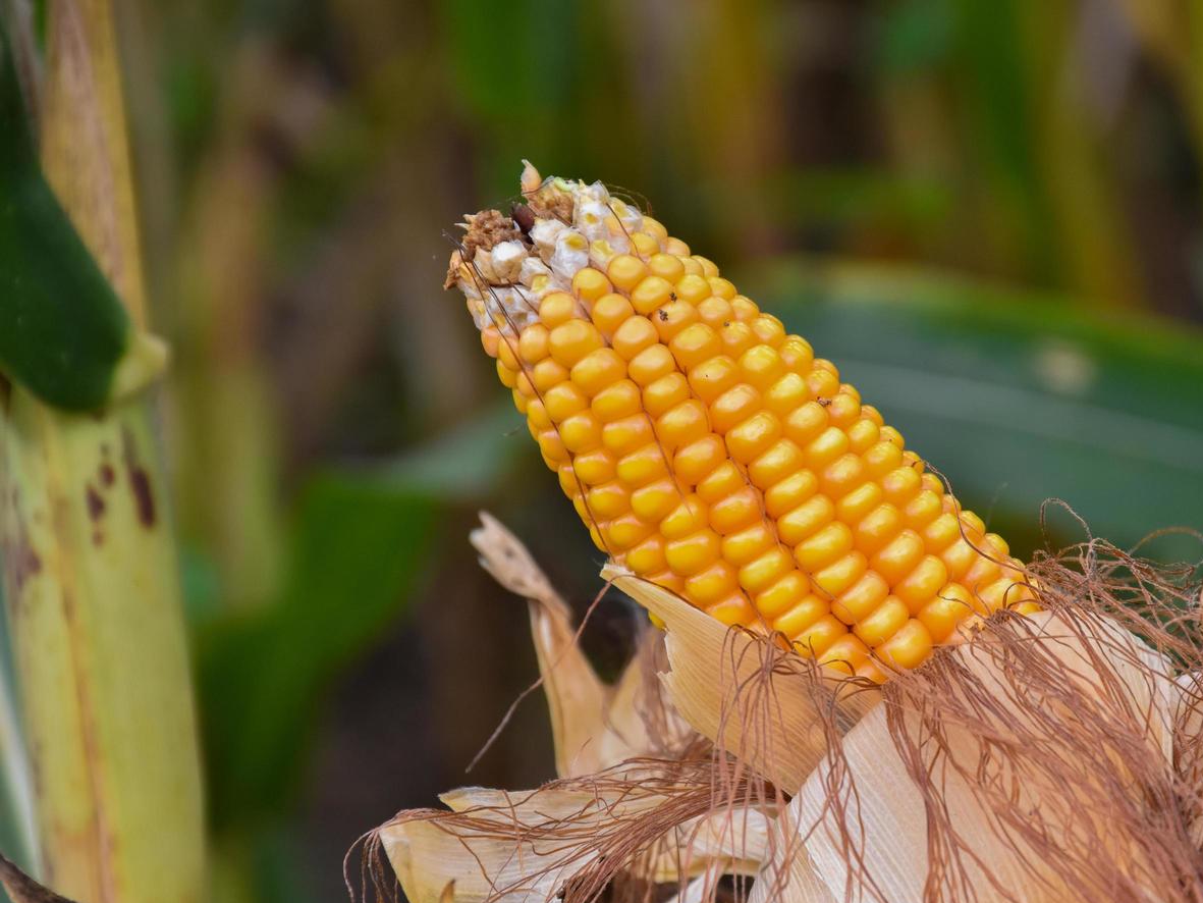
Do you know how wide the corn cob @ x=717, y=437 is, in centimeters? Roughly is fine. I'd say 5 centimeters.
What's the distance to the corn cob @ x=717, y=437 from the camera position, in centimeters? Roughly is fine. It's about 37 centimeters away.
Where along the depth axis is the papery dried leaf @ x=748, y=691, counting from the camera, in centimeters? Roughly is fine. Approximately 37 centimeters.
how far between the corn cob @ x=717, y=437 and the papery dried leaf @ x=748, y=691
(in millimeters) It's about 46 millimeters.
